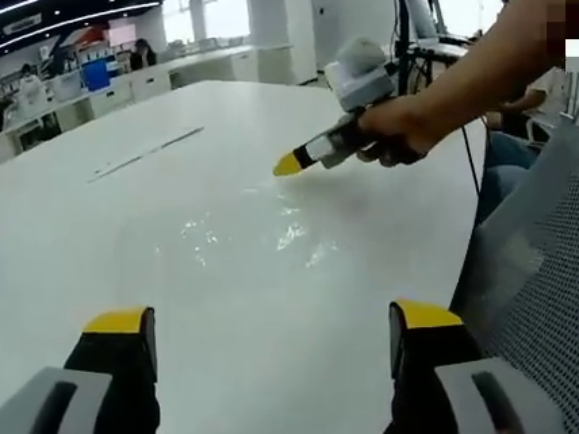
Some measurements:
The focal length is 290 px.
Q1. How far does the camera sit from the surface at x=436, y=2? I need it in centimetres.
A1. 127.9 cm.

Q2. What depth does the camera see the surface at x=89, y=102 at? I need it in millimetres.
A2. 1740 mm.

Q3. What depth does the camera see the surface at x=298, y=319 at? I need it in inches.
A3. 9.1 in.

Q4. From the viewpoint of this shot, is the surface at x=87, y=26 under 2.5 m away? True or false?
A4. False.

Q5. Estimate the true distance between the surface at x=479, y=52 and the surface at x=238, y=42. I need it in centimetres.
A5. 465.0 cm.

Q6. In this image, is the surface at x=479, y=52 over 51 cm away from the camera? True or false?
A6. False.

